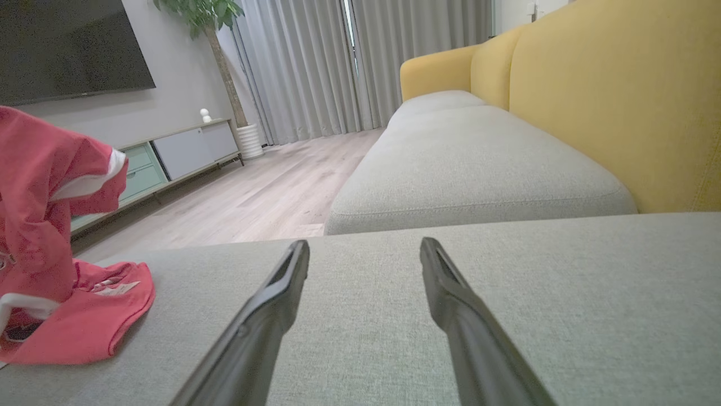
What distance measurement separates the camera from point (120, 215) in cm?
210.5

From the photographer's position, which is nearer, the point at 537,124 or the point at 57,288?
the point at 57,288

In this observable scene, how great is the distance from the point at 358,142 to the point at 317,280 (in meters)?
2.79

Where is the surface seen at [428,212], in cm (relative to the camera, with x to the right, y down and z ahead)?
(12.1, -2.3, 49.5)

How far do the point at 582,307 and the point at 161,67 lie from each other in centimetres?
333.4

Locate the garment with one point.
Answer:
(50, 236)

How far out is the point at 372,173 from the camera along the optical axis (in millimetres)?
658

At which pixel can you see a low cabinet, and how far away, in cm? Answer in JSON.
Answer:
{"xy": [168, 151], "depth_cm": 211.3}

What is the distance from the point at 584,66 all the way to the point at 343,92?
3.15 metres

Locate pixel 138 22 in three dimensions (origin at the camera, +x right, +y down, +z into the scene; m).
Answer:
(-1.875, -1.717, 2.236)

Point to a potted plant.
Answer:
(203, 11)

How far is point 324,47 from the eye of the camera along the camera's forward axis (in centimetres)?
322.9

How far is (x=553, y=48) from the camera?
794mm

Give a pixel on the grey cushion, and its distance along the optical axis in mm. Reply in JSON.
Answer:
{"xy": [507, 316], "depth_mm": 201}

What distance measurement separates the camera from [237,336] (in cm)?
7.1

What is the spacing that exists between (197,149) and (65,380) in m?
2.59

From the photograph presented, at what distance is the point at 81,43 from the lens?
1.76m

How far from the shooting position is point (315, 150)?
2964 millimetres

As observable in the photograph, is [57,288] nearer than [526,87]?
Yes

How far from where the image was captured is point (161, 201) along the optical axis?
7.466 feet

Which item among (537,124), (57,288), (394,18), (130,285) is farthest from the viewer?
(394,18)
